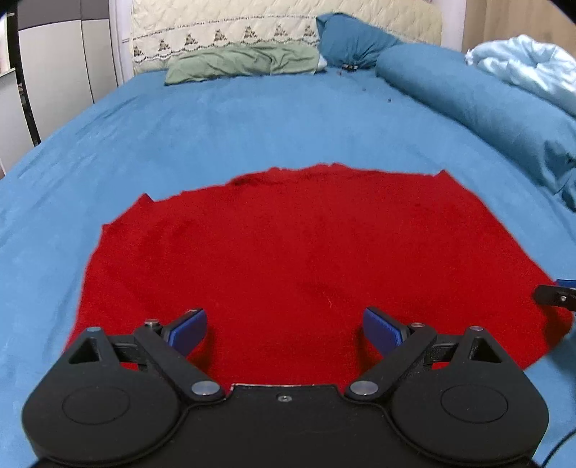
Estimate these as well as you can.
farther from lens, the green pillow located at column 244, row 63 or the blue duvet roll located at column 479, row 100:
The green pillow
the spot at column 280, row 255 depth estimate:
22 cm
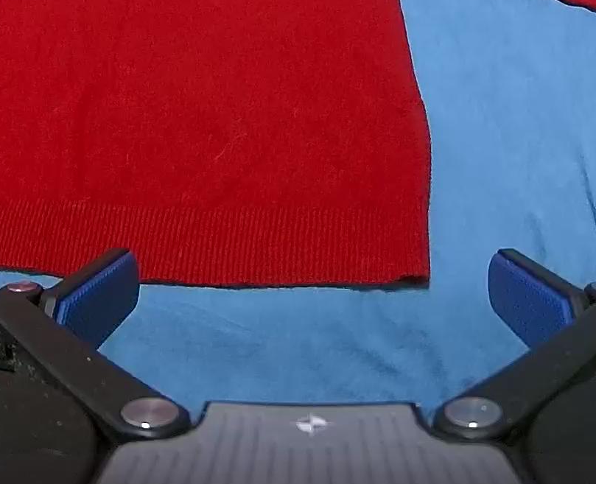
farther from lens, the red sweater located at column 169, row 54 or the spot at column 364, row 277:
The red sweater located at column 169, row 54
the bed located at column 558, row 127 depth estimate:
39 cm
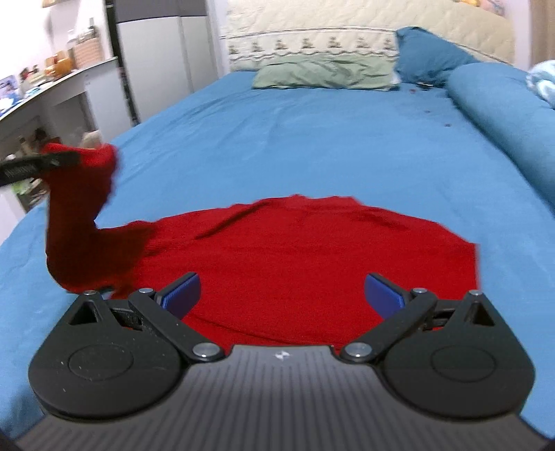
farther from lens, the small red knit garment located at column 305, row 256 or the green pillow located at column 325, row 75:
The green pillow
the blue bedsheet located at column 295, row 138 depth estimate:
58 cm
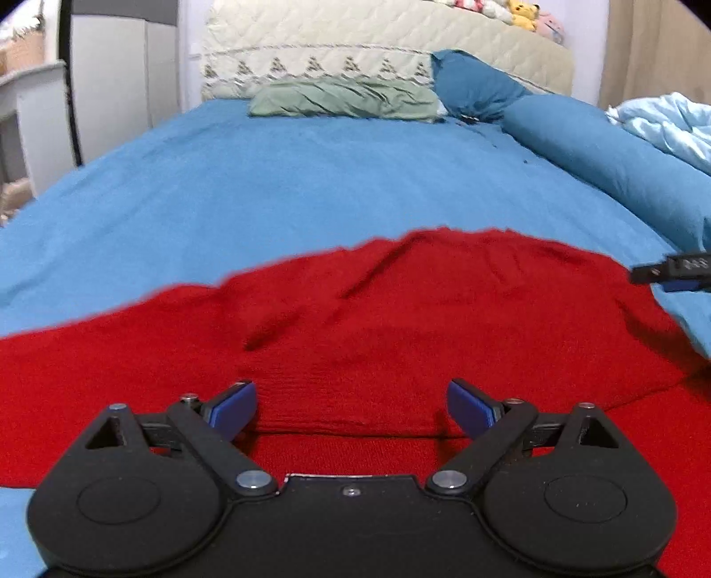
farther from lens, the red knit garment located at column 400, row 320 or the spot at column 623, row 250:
The spot at column 623, row 250
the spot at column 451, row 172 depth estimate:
51 cm
